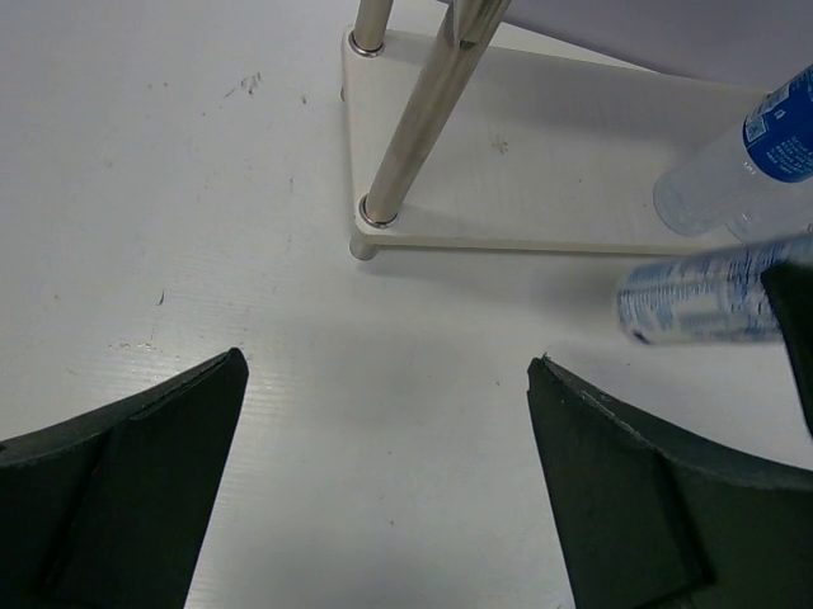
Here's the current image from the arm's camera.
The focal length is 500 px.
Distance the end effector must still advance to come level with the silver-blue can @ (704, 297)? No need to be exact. 0.09 meters
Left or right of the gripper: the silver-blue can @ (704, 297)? Right
